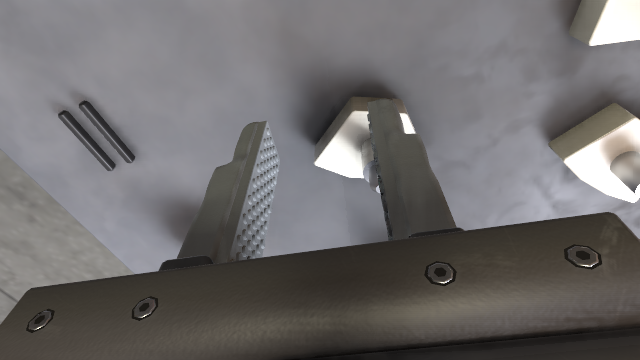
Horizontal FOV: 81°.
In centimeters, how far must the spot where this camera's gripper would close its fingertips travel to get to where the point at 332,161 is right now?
9.3

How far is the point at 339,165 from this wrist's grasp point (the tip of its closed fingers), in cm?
9.5

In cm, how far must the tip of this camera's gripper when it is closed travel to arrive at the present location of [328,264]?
9.3

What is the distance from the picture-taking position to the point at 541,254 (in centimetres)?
5.8

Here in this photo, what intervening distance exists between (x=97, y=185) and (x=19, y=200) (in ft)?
4.911

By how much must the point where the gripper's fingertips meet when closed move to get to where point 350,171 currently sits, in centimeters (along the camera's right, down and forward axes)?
(2.0, 1.4, 9.7)

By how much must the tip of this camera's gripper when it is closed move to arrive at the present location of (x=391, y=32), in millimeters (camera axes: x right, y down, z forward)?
(41, -66, 65)

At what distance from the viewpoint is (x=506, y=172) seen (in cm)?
27.2

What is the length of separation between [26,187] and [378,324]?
172.5cm

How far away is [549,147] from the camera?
10.19 inches

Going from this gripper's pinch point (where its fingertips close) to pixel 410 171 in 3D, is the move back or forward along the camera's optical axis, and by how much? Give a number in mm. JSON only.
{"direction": "back", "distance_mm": 50}

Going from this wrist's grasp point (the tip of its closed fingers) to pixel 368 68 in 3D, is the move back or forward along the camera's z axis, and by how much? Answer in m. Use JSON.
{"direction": "forward", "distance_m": 0.078}

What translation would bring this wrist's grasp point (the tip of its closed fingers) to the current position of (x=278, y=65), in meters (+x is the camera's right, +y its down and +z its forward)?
(-0.026, -0.051, 0.079)

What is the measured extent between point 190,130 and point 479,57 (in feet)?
0.629

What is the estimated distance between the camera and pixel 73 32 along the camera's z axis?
22.2 cm

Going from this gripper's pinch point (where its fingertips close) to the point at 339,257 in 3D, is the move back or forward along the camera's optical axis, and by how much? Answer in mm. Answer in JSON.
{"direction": "back", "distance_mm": 86}

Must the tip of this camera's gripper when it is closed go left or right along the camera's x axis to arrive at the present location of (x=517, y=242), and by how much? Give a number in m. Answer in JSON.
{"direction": "right", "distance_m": 0.031}

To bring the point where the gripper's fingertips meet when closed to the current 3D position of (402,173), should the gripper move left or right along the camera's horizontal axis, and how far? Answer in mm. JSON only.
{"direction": "right", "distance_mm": 22}

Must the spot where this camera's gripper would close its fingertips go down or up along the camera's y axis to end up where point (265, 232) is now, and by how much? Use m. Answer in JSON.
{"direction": "down", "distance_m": 0.036}

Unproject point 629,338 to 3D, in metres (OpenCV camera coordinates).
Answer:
(0.038, 0.019, 0.046)
